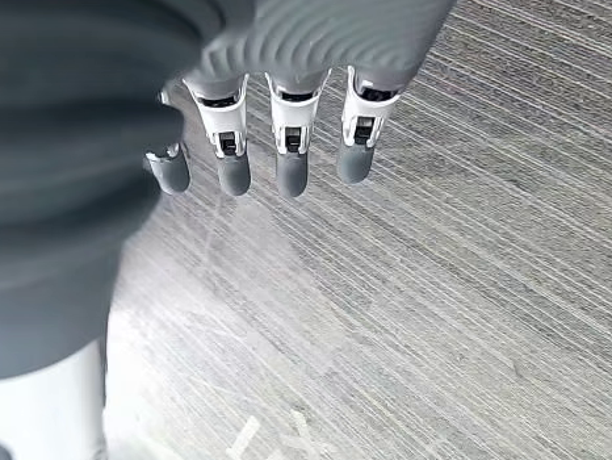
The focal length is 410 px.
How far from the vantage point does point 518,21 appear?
53.4 centimetres

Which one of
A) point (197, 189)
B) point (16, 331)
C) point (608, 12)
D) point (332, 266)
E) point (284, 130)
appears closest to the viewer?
point (16, 331)

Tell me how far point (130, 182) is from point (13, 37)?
0.023 meters

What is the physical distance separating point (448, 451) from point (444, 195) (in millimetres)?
538

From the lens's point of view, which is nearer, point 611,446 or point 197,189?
point 611,446

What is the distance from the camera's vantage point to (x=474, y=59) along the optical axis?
57.8 centimetres

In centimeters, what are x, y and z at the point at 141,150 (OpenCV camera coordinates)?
(-2.4, -1.2, 5.9)

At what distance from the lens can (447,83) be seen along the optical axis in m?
0.610

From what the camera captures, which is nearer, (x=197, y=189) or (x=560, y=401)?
(x=560, y=401)

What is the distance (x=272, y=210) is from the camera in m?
0.932

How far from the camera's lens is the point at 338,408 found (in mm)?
1048

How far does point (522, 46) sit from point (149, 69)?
602mm

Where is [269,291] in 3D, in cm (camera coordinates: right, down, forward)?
(-9.4, 15.7, 105.4)

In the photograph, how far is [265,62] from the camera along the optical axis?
0.101m

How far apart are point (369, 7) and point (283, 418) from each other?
4.306 ft

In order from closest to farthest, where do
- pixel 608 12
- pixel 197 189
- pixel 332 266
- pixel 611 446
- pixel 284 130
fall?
1. pixel 284 130
2. pixel 608 12
3. pixel 611 446
4. pixel 332 266
5. pixel 197 189

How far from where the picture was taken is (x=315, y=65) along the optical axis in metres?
0.104

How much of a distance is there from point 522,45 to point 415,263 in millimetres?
365

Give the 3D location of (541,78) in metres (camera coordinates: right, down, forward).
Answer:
(0.292, -0.189, 0.544)

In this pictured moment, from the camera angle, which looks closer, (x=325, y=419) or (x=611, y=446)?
(x=611, y=446)

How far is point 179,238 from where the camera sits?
4.142 feet

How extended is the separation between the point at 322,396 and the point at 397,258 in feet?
1.637

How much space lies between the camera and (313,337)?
1.009 meters
